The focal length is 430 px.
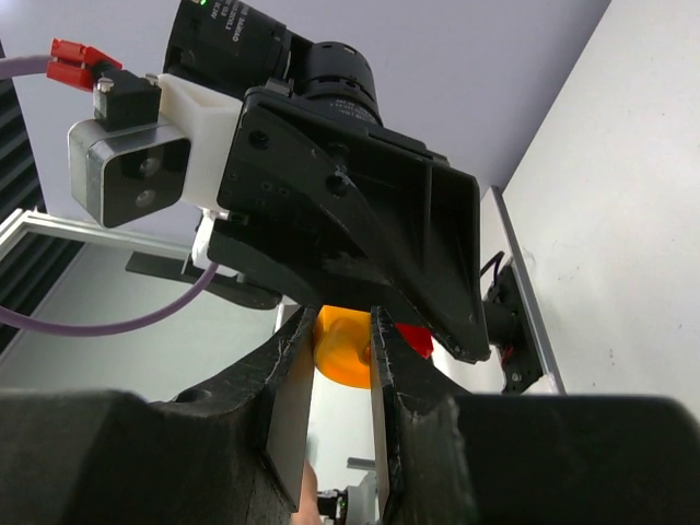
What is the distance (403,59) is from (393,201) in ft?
1.863

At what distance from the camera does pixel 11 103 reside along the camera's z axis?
2.430 meters

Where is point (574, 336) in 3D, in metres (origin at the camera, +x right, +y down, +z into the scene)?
(0.253, 0.089, 0.498)

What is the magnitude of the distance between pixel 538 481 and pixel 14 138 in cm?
317.9

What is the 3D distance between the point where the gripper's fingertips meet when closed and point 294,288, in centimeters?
5.0

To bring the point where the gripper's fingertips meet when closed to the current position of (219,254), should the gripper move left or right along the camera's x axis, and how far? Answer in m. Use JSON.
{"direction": "left", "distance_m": 0.059}

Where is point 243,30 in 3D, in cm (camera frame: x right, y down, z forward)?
(-5.9, -11.8, 21.9)

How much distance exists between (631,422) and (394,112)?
741mm

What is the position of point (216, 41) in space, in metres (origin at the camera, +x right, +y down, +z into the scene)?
(-0.072, -0.110, 0.214)

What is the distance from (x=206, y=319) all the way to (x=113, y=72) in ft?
9.183

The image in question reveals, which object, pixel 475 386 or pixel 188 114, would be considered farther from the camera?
pixel 475 386

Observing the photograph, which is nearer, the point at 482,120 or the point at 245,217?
the point at 245,217

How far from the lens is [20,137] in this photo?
244.2cm

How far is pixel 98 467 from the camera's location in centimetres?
3.0

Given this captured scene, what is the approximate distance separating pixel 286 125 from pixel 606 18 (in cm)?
60.2

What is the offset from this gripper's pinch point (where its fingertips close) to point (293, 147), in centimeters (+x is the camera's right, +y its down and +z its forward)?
(-1.8, -5.9, 0.6)

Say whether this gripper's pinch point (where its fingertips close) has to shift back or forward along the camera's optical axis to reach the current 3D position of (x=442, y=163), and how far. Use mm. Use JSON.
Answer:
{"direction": "forward", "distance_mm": 32}

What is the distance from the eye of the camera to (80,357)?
2537 millimetres

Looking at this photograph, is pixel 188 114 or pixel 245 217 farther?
pixel 245 217

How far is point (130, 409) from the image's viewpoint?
0.109 ft

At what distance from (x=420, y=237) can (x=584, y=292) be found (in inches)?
16.09

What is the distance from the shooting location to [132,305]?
273.4 centimetres

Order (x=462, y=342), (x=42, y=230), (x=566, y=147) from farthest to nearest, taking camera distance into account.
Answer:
(x=42, y=230)
(x=566, y=147)
(x=462, y=342)

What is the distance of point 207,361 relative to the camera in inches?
103.57

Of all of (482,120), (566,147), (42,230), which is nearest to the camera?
(566,147)

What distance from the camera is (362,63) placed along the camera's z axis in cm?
25.8

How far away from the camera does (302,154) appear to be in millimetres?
156
